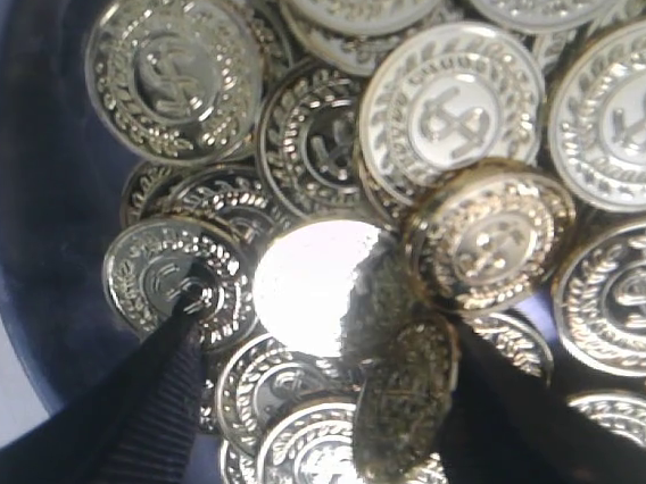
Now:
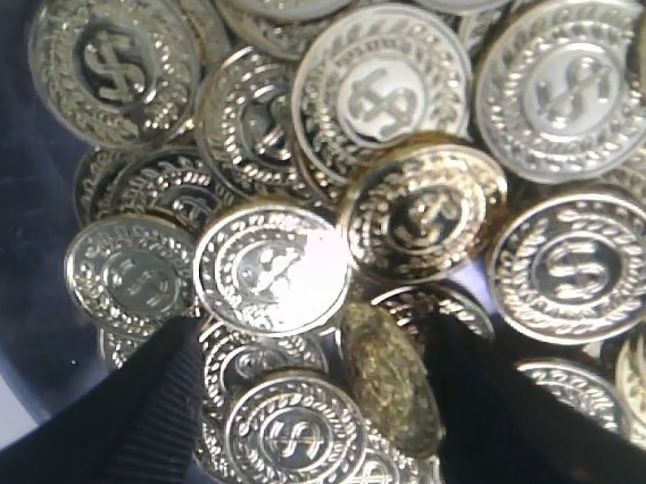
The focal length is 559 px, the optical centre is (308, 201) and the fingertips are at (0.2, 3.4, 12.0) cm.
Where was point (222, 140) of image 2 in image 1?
[283, 158]
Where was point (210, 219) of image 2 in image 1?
[265, 238]
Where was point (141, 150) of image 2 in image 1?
[196, 166]
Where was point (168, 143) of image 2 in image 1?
[226, 161]
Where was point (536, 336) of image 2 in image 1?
[601, 367]
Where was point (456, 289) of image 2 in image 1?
[516, 317]
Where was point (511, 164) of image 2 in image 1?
[582, 192]
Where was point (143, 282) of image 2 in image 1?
[184, 288]
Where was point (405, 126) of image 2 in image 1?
[476, 147]
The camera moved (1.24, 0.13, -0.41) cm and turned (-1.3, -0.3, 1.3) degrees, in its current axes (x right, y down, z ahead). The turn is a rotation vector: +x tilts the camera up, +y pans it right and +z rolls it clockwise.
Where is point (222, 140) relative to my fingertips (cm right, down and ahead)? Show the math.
In image 1: (283, 158)
Lens distortion: small
Corrected for the turn = (283, 158) rotated by (1.3, 0.3, -1.3) degrees = (285, 146)
Disparity in x = 285 - 222 = 63 px
Pixels from centre = 285 - 308 = -23 px
Depth = (focal length × move right - pixels from centre × move ahead) / disparity = (559 × 1.24 - (-23) × (-0.41)) / 63 = (693.16 - 9.43) / 63 = 683.73 / 63 = 10.9 cm
Right of the camera = (x - centre x) × depth / focal length = (222 - 308) × 10.9 / 559 = -1.7 cm
Down from the camera = (y - centre y) × depth / focal length = (140 - 201) × 10.9 / 559 = -1.2 cm
Offset = (right, down, depth) - fingertips = (-1.7, -1.2, 10.9) - (0.2, 3.4, 12.0) = (-1.9, -4.6, -1.1) cm
Would closing now pinch that exact spot? no
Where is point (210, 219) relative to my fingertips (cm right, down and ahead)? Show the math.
In image 1: (265, 238)
Lens distortion: small
Corrected for the turn = (265, 238) rotated by (1.3, 0.3, -1.3) degrees = (269, 226)
Disparity in x = 269 - 210 = 59 px
Pixels from centre = 269 - 308 = -39 px
Depth = (focal length × move right - pixels from centre × move ahead) / disparity = (559 × 1.24 - (-39) × (-0.41)) / 59 = (693.16 - 15.99) / 59 = 677.17 / 59 = 11.5 cm
Right of the camera = (x - centre x) × depth / focal length = (210 - 308) × 11.5 / 559 = -2.0 cm
Down from the camera = (y - centre y) × depth / focal length = (219 - 201) × 11.5 / 559 = 0.4 cm
Offset = (right, down, depth) - fingertips = (-2.0, 0.4, 11.5) - (0.2, 3.4, 12.0) = (-2.2, -3.0, -0.5) cm
Would closing now pinch that exact spot? no
